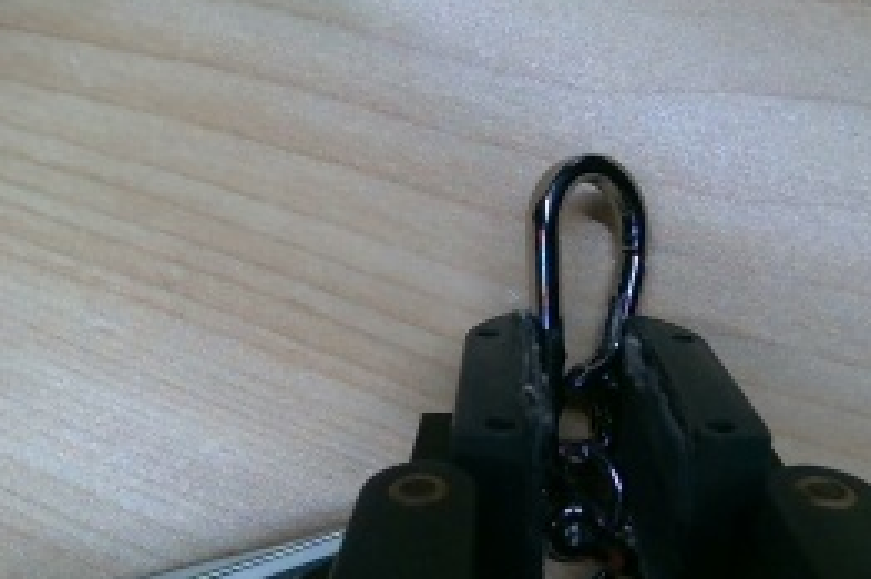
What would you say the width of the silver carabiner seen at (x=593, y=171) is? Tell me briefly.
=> Something like 1.7 cm.
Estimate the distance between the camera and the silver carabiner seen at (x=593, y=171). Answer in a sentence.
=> I'd say 11.0 cm.
